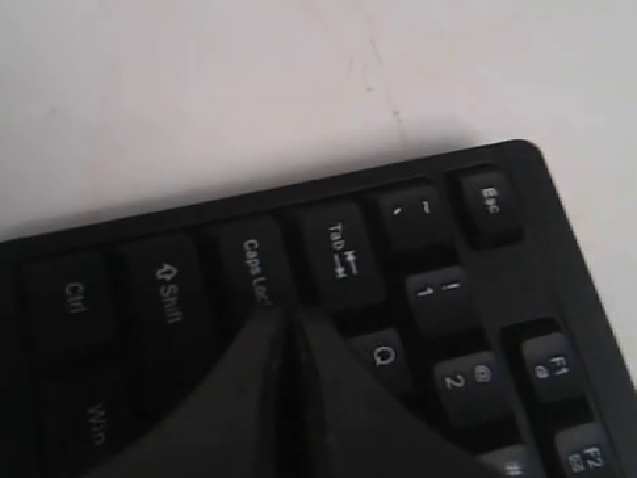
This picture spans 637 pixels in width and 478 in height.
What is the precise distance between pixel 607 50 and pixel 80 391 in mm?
173

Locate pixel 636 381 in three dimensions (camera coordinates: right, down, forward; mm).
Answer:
(80, 36, 172)

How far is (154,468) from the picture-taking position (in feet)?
0.209

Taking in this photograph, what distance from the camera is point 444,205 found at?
0.491 feet

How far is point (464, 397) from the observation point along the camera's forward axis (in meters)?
0.137

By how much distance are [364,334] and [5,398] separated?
0.236 ft

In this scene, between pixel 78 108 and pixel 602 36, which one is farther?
pixel 602 36

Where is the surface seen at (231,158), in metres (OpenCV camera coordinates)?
(-0.022, -0.021, 0.163)

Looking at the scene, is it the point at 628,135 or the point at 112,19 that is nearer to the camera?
the point at 112,19

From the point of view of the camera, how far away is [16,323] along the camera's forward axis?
0.419 feet

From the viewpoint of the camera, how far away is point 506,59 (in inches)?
7.43

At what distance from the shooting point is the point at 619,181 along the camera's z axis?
18.7 cm

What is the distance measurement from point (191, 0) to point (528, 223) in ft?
0.343

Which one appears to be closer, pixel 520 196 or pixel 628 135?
pixel 520 196

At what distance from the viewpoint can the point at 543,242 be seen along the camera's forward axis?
6.01 inches

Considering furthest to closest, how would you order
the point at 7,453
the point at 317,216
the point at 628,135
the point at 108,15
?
the point at 628,135 → the point at 108,15 → the point at 317,216 → the point at 7,453

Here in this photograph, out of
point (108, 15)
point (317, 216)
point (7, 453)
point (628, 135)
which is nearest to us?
point (7, 453)

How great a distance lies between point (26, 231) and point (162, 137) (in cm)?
3.9

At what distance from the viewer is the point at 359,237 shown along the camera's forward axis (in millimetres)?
142

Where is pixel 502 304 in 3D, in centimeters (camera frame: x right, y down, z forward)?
(4.0, 1.4, 14.7)

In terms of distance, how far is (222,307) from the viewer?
5.26 inches

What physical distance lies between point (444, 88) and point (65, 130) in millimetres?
102

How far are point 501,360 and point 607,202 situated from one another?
2.67 inches
